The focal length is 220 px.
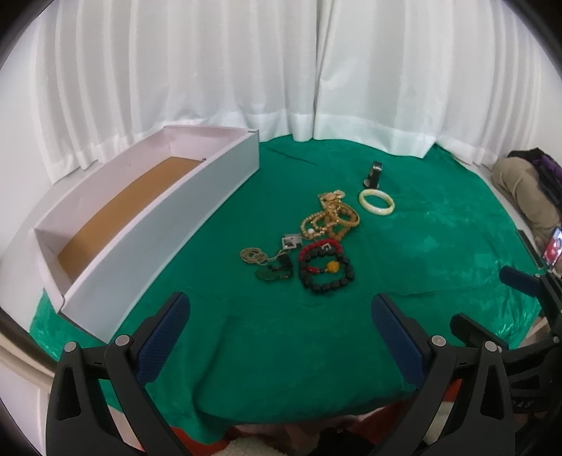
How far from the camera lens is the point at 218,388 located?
0.608ft

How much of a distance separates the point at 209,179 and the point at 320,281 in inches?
9.56

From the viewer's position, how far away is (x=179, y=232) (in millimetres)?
319

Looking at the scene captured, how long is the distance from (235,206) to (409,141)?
2.022 feet

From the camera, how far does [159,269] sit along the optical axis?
0.29m

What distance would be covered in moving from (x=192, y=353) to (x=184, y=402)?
0.208 feet

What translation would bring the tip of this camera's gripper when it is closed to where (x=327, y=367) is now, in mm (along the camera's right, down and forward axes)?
(54, 116, 74)

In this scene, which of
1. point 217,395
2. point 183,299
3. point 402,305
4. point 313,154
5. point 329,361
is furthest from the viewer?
point 313,154

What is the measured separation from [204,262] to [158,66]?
0.66 m

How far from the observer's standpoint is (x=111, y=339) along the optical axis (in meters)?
0.21

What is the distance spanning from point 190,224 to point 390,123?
0.66m

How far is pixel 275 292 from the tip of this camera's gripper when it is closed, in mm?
154

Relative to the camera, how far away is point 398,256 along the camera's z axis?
1.047ft

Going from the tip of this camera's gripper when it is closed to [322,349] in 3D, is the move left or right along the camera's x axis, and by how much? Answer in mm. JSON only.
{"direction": "right", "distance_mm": 50}

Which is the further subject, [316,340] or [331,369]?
[316,340]

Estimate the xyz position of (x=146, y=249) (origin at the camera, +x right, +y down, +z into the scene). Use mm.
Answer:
(-182, 23, 259)

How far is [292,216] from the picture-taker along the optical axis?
1.283ft

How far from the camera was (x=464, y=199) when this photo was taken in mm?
454

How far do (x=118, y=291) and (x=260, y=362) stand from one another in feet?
0.66

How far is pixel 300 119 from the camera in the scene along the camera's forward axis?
0.60 m

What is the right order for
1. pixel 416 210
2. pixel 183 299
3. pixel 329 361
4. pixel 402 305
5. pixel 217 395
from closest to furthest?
pixel 183 299 → pixel 217 395 → pixel 329 361 → pixel 402 305 → pixel 416 210

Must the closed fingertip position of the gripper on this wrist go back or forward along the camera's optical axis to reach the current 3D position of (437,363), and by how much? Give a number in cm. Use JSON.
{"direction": "back", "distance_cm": 8.3}

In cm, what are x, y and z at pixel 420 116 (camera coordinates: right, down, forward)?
(47.6, -39.0, 54.0)

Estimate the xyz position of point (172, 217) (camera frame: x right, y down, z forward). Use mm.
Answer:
(-157, -23, 294)

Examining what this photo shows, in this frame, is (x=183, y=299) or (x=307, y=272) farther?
(x=307, y=272)

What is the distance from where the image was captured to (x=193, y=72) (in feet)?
1.66

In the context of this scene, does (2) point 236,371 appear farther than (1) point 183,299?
Yes
